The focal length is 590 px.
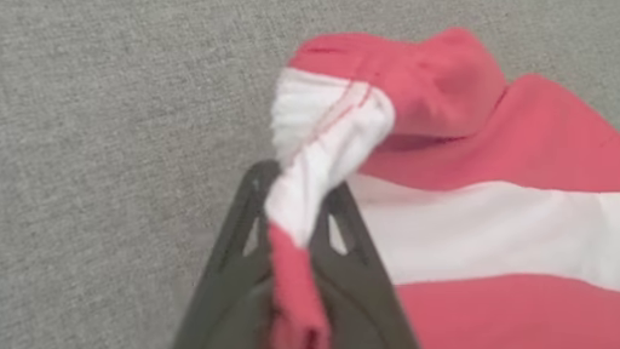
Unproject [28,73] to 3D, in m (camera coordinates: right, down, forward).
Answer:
(-0.075, -0.027, 0.154)

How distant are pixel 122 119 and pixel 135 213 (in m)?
0.027

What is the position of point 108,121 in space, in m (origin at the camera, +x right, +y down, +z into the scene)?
(-0.056, -0.015, 0.162)

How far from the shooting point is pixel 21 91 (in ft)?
0.497

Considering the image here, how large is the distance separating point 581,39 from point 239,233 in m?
0.270

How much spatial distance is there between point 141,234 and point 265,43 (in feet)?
0.248

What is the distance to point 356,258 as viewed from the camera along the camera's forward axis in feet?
0.269

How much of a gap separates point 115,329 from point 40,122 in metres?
0.057

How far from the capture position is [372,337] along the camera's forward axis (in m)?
0.071

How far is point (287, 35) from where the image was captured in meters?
0.200

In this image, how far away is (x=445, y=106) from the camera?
10.9cm

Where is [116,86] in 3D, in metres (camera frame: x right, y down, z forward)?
(-0.055, -0.025, 0.165)

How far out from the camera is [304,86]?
0.096 m

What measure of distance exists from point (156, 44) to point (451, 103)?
0.100 m

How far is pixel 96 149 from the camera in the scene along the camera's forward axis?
0.159 meters

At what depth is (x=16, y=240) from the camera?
0.474 feet

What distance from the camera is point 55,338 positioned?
5.74 inches

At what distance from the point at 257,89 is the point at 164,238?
2.22 inches
